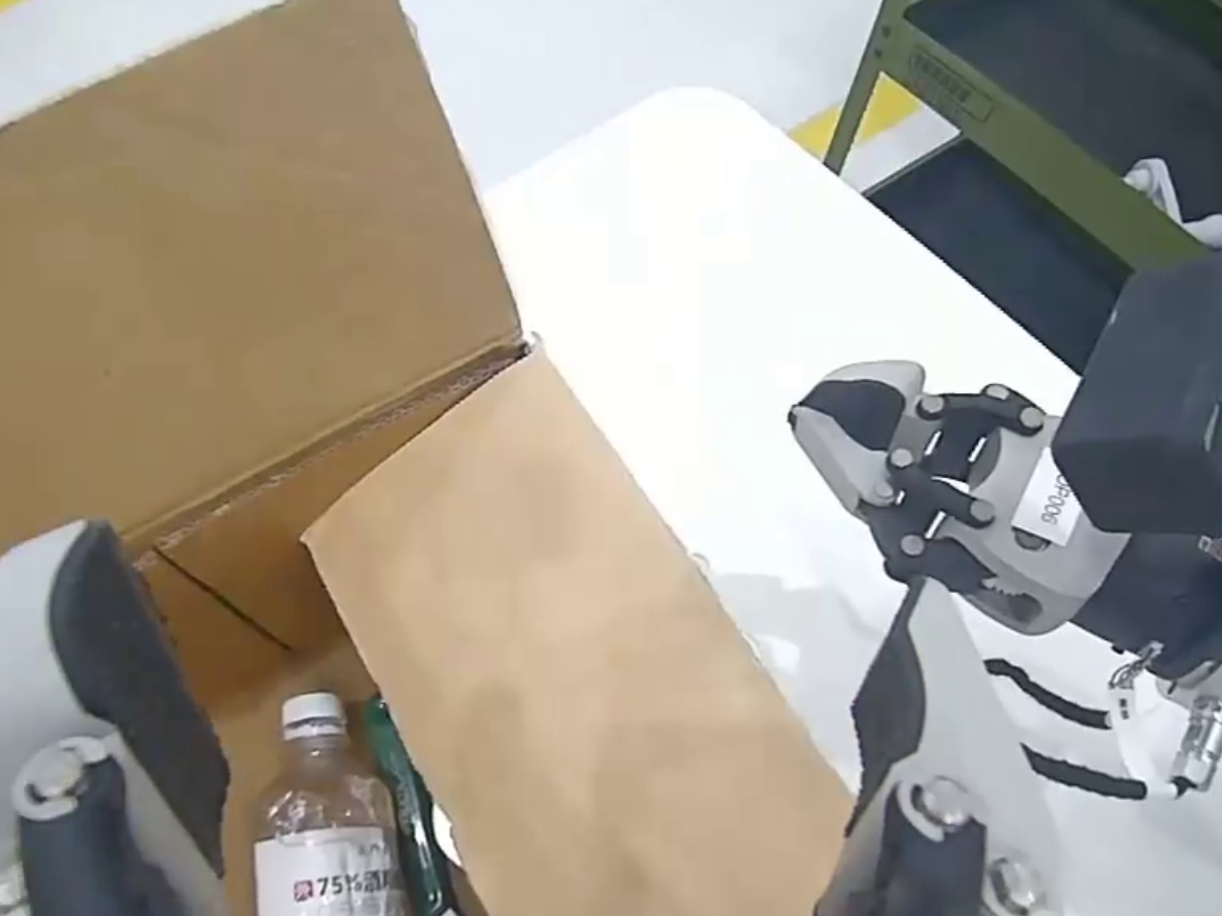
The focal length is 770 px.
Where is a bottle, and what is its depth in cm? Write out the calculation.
Position in the image: (330, 900)
Edges: (255, 862), (395, 854)
Size in the image = √((395 − 255)² + (862 − 854)²) = 140 px
True size ≈ 6.0 cm
Depth = focal length × true size ÷ size in the image = 770 × 6.0 ÷ 140 = 33.0 cm
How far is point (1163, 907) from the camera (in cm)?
34.7
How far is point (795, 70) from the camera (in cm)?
141.8
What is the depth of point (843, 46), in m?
1.440
